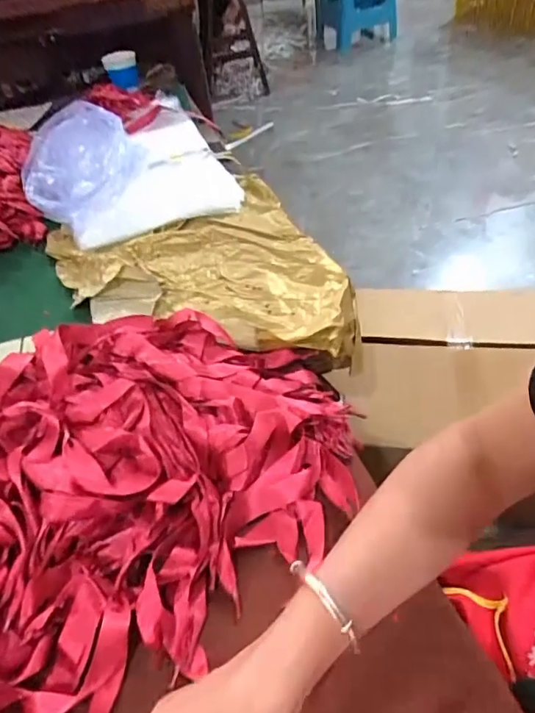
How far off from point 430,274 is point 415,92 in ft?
4.826

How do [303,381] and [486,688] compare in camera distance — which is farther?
[303,381]

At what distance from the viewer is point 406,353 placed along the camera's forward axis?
0.849 m

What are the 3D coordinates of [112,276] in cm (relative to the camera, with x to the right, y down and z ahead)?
(-19.9, -10.3, 63.6)

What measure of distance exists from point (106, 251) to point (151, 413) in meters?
0.333

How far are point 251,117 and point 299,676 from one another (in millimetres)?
2460

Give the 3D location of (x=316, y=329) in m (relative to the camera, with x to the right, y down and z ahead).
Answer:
(0.057, -0.031, 0.577)

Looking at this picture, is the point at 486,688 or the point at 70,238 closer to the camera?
the point at 486,688

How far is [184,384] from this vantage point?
1.475ft

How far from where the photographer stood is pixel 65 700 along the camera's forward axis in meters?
0.334

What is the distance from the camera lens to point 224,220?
0.743 meters

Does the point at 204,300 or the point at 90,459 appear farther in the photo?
the point at 204,300

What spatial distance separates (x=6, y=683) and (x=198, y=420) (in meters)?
0.230

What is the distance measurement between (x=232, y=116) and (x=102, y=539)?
222.1 centimetres

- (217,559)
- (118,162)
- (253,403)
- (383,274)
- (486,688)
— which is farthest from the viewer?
(383,274)

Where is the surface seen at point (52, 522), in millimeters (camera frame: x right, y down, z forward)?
(-170, 131, 394)

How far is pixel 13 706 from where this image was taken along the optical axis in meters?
0.342

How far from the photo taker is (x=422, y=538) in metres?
0.305

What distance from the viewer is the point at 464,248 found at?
5.169 ft

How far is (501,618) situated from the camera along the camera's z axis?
0.419 m

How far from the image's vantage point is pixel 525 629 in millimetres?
394

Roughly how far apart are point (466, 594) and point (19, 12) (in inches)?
54.30

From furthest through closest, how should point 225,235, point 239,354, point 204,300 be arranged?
point 225,235, point 204,300, point 239,354
